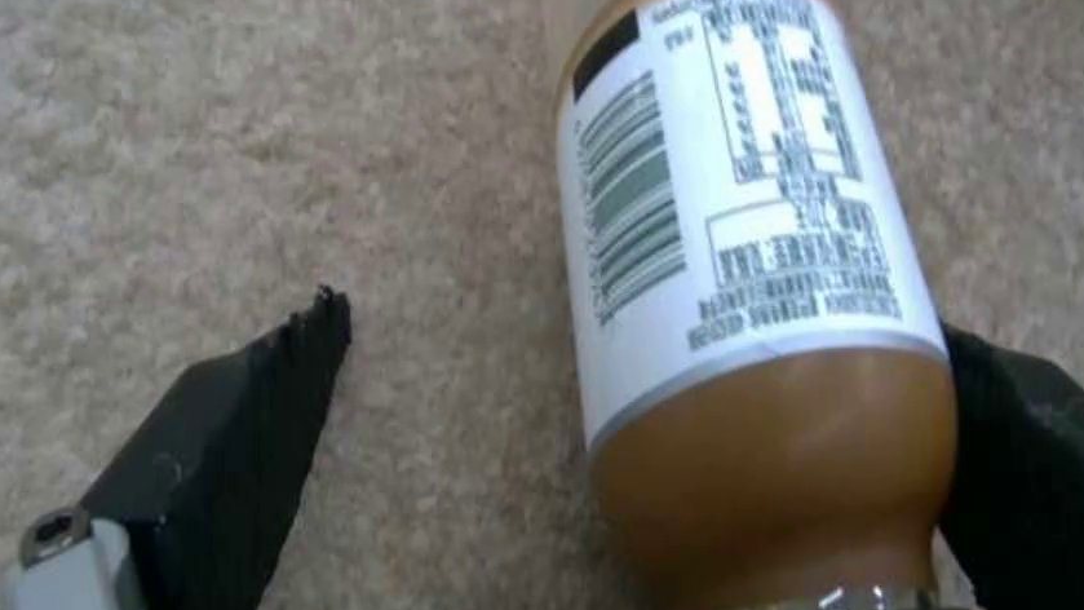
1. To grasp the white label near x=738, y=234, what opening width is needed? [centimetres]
5
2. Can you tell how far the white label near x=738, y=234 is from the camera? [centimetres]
8
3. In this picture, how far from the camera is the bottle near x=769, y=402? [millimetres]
75
